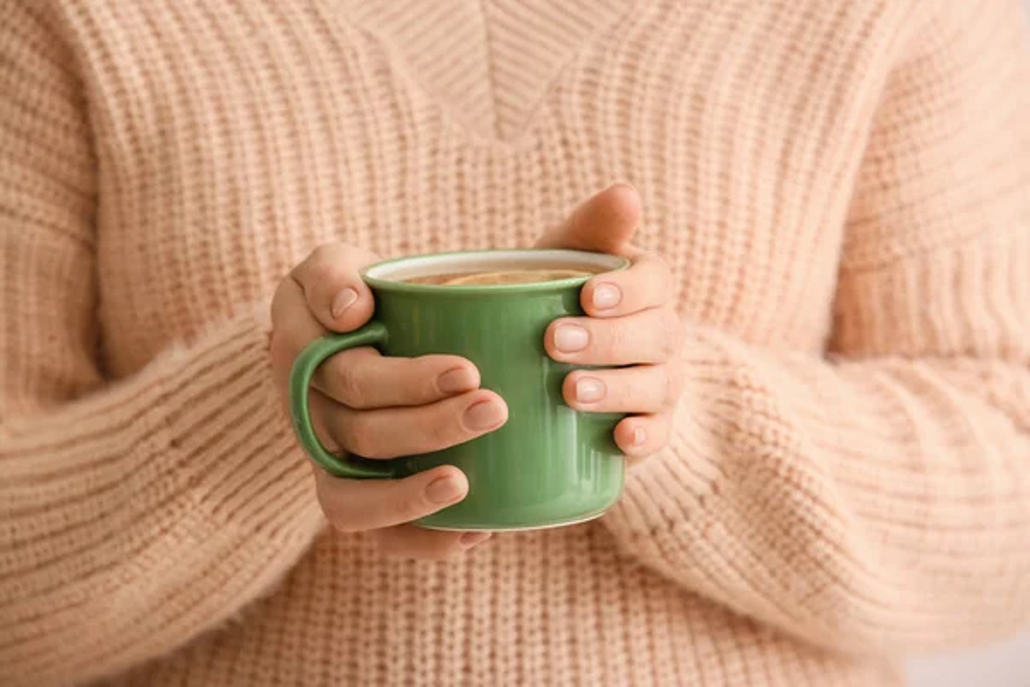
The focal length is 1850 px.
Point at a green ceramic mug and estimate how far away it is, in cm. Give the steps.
Location: (510, 366)
Opposite edges: (383, 263), (593, 517)
Size in the image = sqrt((593 - 383)^2 + (517 - 263)^2) = 330 px
Real size: about 10.5 cm
Depth = focal length * real size / size in the image = 1850 * 10.5 / 330 = 58.9 cm
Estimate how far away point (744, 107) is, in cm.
82.0
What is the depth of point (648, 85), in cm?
81.5
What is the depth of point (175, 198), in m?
0.796
